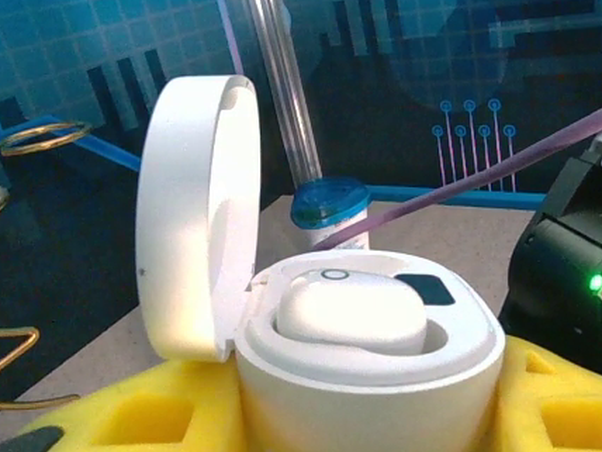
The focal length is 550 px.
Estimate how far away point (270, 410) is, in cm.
6.8
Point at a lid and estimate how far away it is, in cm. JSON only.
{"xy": [200, 169], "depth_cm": 6.0}
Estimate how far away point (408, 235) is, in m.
0.74
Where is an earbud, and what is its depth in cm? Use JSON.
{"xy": [363, 310], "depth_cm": 7.2}
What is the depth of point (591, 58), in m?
0.69
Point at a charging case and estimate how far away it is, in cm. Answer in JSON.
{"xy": [353, 418], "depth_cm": 6.3}
